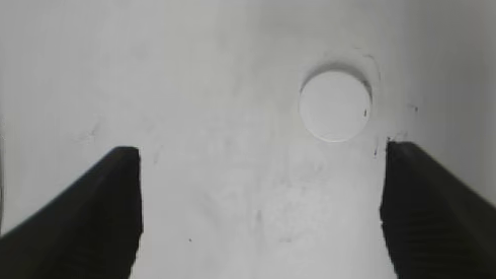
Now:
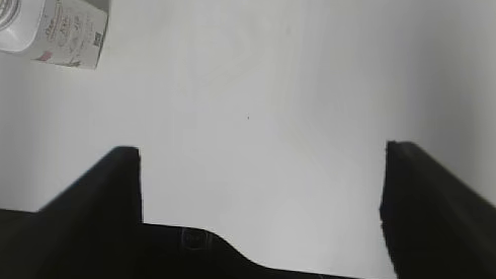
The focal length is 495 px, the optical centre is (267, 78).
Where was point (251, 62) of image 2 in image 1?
[210, 257]
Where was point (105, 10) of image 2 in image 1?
out of view
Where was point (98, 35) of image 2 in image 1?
out of view
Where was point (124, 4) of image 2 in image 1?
[20, 174]
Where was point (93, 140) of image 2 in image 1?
out of view
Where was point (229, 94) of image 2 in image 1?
out of view
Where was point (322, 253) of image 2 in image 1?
out of view
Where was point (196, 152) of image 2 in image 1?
out of view
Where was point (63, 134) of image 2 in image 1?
out of view
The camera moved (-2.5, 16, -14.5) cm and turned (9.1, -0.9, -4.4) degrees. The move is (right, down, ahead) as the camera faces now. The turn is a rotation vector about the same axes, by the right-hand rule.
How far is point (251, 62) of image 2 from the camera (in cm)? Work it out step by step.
Match in image 1: (210, 257)
Lens distortion: small
Corrected for the turn = (210, 257) rotated by (-9.1, 0.9, 4.4) degrees = (196, 346)
Shift in y = 346 - 62 = 284 px
Pixels from centre = 346 - 78 = 268 px
Depth = (focal length × move down - pixels from centre × move ahead) / shift = (495 × 16 - 268 × (-14.5)) / 284 = (7920 - (-3886)) / 284 = 11806 / 284 = 41.6 cm
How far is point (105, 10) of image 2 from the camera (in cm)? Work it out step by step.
Match in image 1: out of view, so can't triangulate
Depth by eye ≈ 44.2 cm
